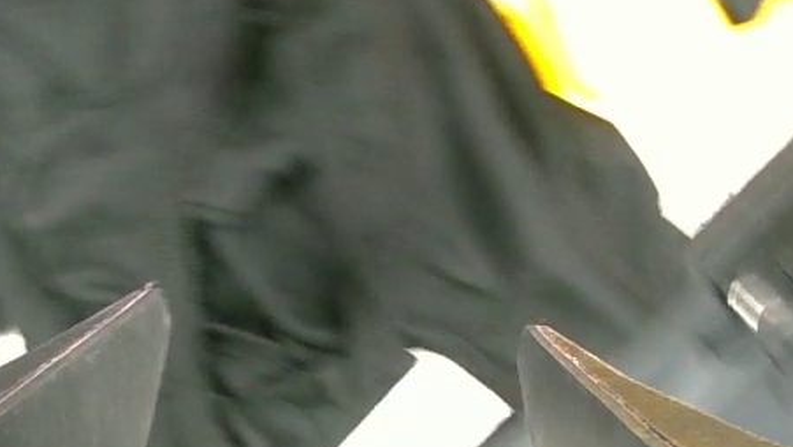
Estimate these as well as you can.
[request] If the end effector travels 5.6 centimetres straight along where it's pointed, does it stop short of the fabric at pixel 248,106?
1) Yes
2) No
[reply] 1
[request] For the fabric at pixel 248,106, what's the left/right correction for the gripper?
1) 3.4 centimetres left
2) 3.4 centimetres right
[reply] 1
